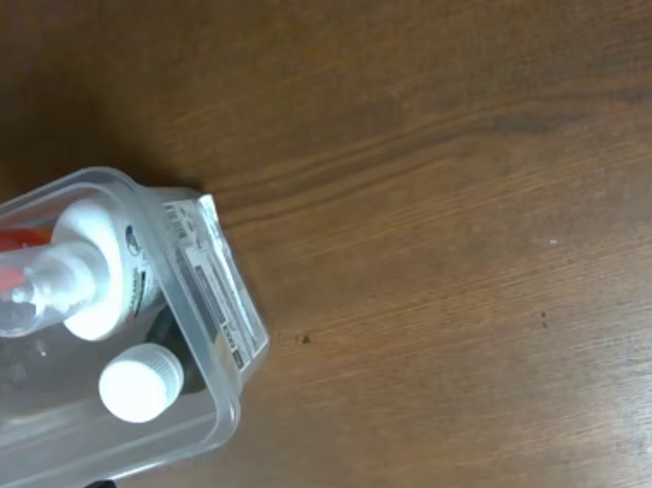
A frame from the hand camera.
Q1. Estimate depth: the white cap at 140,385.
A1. 23cm.

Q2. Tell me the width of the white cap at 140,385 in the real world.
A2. 3cm.

